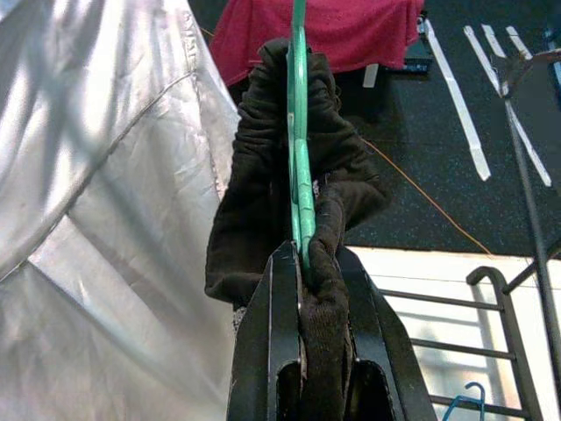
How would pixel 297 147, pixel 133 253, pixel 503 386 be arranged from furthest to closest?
pixel 503 386
pixel 133 253
pixel 297 147

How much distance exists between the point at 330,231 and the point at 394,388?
4.4cm

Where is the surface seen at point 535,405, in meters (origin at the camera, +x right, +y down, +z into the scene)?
(0.529, 0.415, 0.739)

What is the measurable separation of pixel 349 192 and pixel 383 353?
3.28 inches

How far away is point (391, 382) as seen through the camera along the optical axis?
0.061 metres

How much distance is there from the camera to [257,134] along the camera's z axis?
0.537 ft

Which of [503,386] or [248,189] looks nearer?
[248,189]

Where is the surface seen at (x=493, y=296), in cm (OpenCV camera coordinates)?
(56.5, 24.2, 94.0)

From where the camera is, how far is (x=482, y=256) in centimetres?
102.1

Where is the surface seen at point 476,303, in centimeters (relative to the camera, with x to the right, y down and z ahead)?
(50.1, 24.9, 90.5)

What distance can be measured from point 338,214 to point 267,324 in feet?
0.159

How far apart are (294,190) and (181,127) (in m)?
0.304

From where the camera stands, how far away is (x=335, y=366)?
65 millimetres

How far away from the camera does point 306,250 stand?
0.294 feet

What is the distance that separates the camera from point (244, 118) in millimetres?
167

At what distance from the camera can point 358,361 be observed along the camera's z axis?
64mm

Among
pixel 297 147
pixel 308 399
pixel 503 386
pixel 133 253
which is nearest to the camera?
pixel 308 399

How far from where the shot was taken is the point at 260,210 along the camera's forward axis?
0.163 metres

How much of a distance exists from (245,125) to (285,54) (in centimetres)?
3.8

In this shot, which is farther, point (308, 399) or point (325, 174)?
point (325, 174)

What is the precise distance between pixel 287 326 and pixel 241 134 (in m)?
0.114

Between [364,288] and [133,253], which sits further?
[133,253]

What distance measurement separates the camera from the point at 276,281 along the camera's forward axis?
79 millimetres
